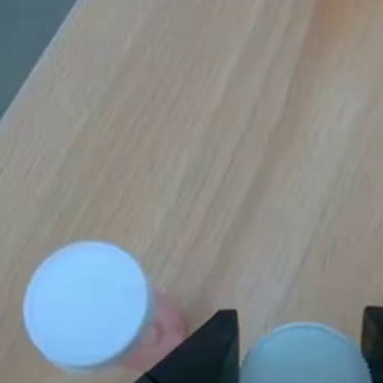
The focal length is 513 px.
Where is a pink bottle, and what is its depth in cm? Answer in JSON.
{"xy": [86, 306], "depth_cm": 10.8}
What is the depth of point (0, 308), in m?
0.164
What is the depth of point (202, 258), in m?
0.166
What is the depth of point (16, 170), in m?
0.177
